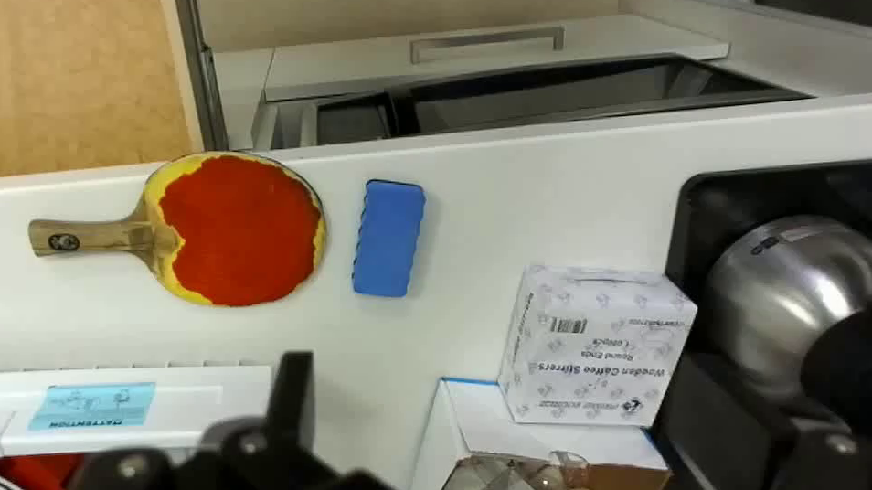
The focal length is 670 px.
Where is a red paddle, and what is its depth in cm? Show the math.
Location: (239, 233)
Edges: (28, 229), (325, 229)
Size in the image = 325 - 28 = 297 px
Actual size ≈ 24.8 cm
Distance = focal length * actual size / size in the image = 670 * 24.8 / 297 = 55.9 cm
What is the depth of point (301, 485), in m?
0.10
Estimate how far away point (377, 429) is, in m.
0.75
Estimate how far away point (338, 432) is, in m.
0.75
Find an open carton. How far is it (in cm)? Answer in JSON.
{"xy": [453, 449], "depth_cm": 65.3}
